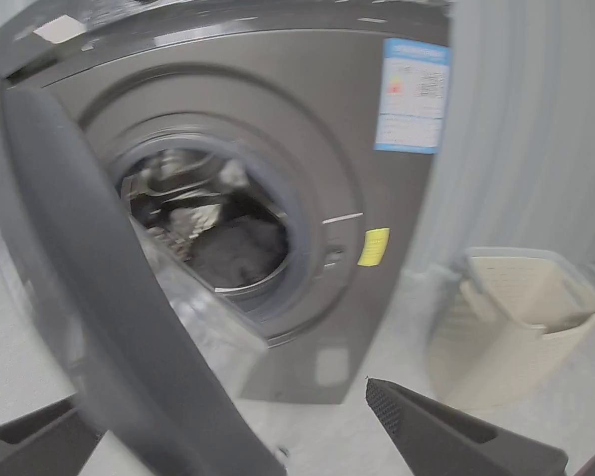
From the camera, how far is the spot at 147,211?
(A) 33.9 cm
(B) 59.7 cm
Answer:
B
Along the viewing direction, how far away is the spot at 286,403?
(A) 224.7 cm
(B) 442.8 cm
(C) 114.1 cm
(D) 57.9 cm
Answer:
D
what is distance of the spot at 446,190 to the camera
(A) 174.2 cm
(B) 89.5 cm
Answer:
B
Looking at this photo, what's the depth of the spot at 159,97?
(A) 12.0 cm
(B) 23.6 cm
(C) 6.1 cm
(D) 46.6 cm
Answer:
B
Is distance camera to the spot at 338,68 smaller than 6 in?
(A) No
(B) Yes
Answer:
A
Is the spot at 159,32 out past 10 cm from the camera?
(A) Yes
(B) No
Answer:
A
